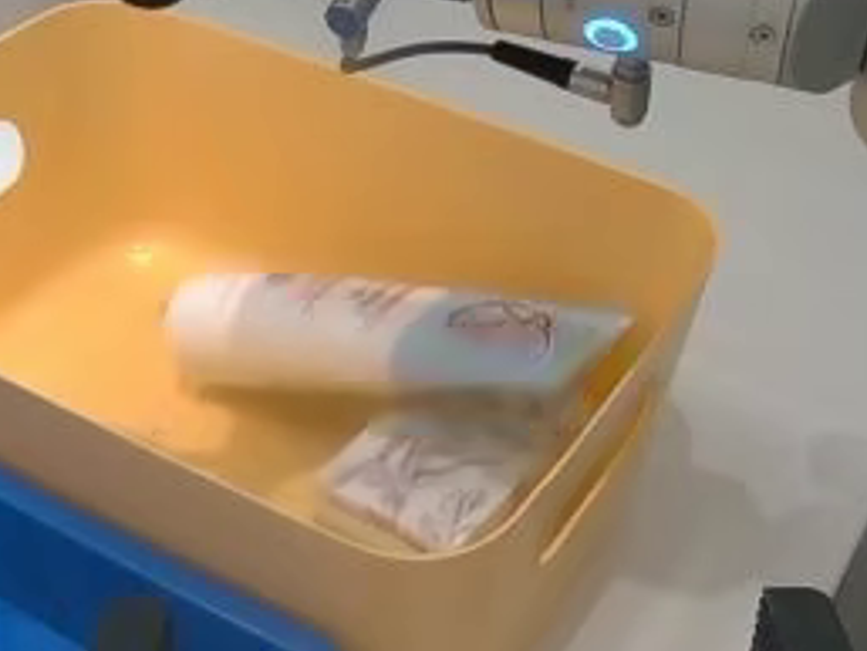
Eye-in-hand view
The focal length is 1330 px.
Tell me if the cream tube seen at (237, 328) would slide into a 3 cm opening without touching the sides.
No.

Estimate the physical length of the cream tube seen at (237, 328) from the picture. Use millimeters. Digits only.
192

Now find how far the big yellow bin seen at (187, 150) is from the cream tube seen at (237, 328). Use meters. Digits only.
0.109

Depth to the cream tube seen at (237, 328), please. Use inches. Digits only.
22.0

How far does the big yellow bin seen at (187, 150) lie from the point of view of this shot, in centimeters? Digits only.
61.3

